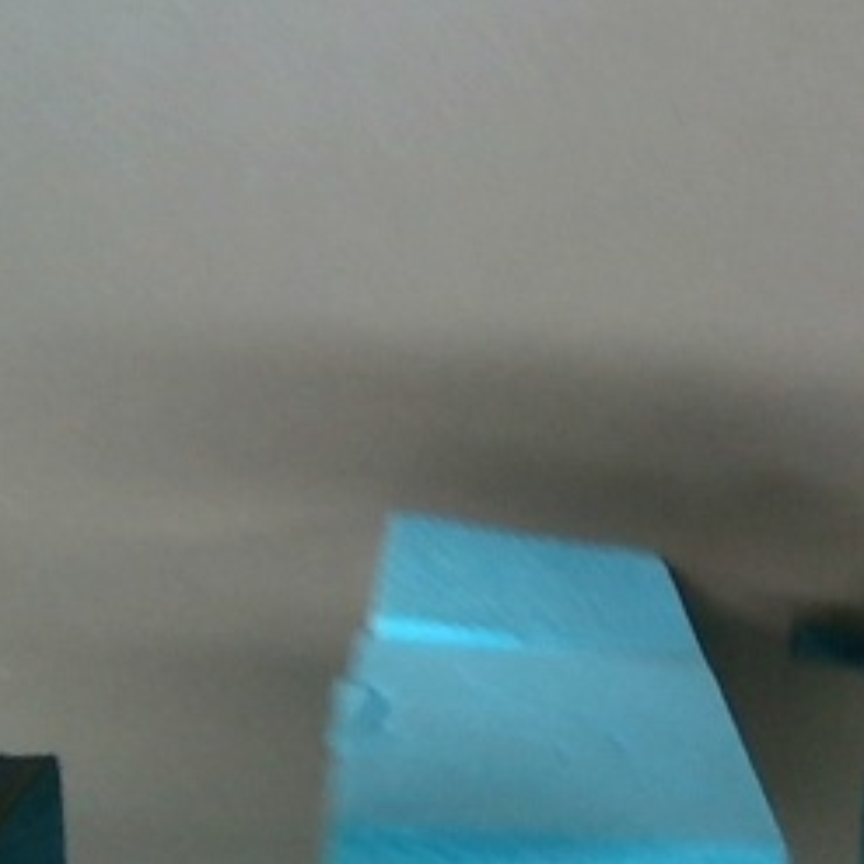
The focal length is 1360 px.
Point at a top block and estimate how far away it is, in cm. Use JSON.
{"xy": [536, 830], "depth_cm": 17.2}
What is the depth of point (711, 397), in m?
0.288
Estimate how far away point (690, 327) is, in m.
0.286
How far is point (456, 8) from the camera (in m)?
0.272
